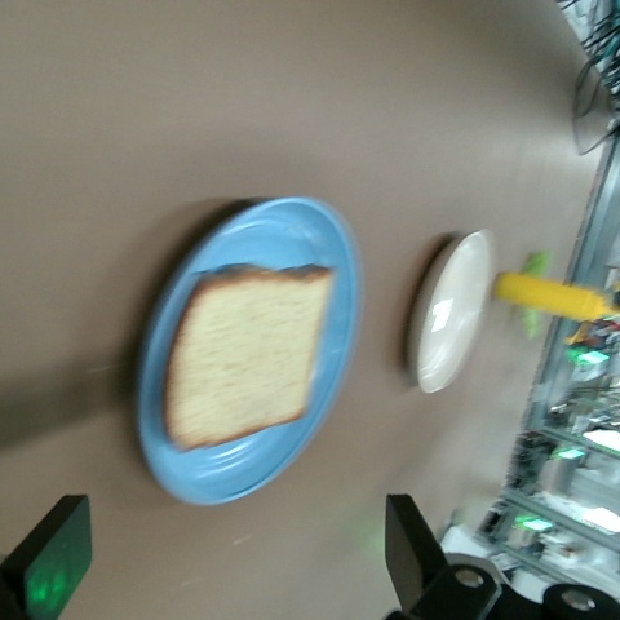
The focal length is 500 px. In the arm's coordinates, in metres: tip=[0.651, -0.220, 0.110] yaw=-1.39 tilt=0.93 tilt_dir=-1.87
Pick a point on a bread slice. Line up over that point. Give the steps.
Bread slice: pixel (246, 342)
Where the gripper would land: (53, 378)
Gap right in the picture ≈ 0.106 m
Gap up in the picture ≈ -0.020 m (measured parallel to the ground, though from here the point appears above the landing spot)
Picture right, in the arm's axes = (cos(yaw), sin(yaw)) = (cos(-1.39), sin(-1.39)) = (0.180, -0.984)
Picture up, in the arm's axes = (-sin(yaw), cos(yaw)) = (0.984, 0.180)
Move = gap right × picture right + gap up × picture up = 0.106 × (0.180, -0.984) + (-0.020) × (0.984, 0.180) = (-0.001, -0.108) m
Goal = tip + move = (0.651, -0.220) + (-0.001, -0.108) = (0.650, -0.328) m
Distance to move = √((-0.001)² + (-0.108)²) = 0.108 m
Lined up before moving (within 0.02 m)? 0.108 ≥ 0.02, so no
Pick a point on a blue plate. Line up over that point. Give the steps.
Blue plate: pixel (283, 233)
Where the gripper would land: (53, 378)
Gap right in the picture ≈ 0.158 m
Gap up in the picture ≈ 0.031 m
Picture right, in the arm's axes = (cos(yaw), sin(yaw)) = (cos(-1.39), sin(-1.39)) = (0.180, -0.984)
Picture up, in the arm's axes = (-sin(yaw), cos(yaw)) = (0.984, 0.180)
Move = gap right × picture right + gap up × picture up = 0.158 × (0.180, -0.984) + 0.031 × (0.984, 0.180) = (0.059, -0.150) m
Goal = tip + move = (0.651, -0.220) + (0.059, -0.150) = (0.710, -0.370) m
Distance to move = √(0.059² + (-0.150)²) = 0.161 m
Lined up before moving (within 0.02 m)? 0.161 ≥ 0.02, so no
